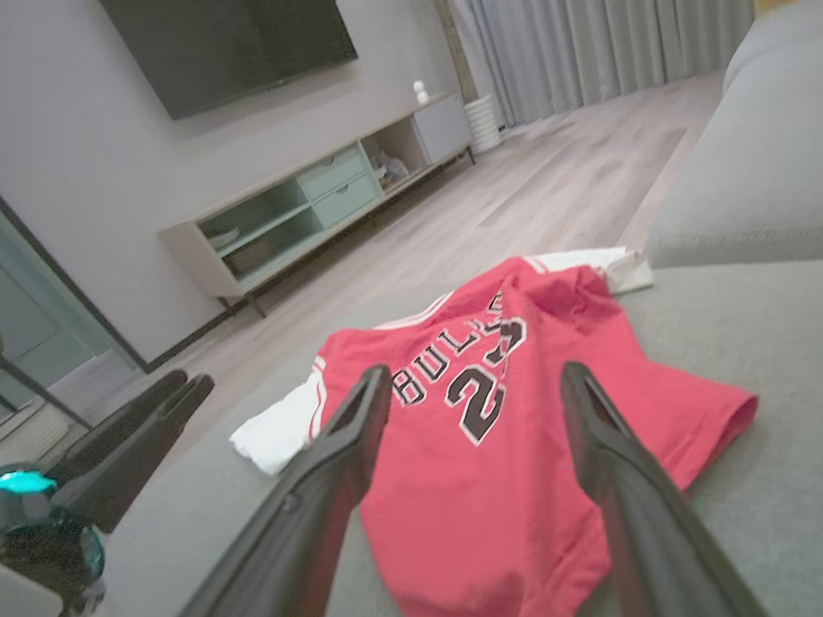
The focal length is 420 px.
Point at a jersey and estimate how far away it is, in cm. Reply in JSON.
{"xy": [482, 519], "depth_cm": 22.1}
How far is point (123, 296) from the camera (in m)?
1.807
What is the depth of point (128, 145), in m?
1.770
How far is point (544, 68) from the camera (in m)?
3.378
